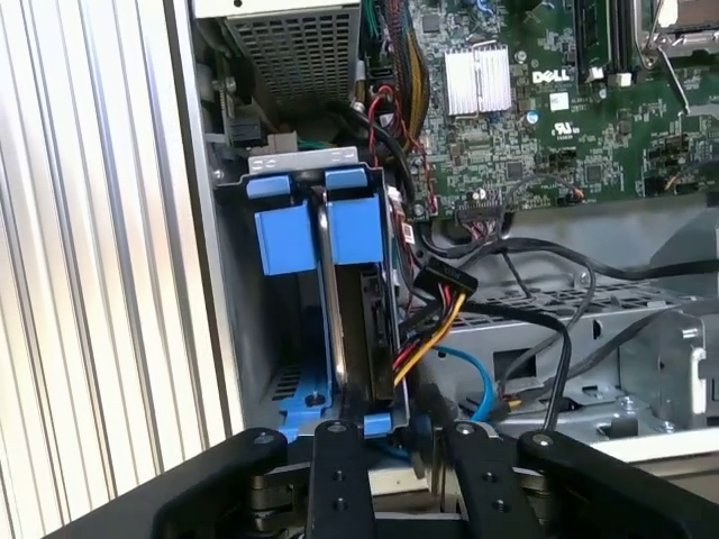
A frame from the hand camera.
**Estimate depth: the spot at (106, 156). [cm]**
Around 33.2 cm

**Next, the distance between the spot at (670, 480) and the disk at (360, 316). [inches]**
Around 5.8 in

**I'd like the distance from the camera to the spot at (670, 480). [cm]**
Around 18.4 cm

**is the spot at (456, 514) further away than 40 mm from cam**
Yes

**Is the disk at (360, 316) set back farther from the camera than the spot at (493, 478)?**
Yes

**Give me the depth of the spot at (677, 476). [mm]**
Around 184 mm

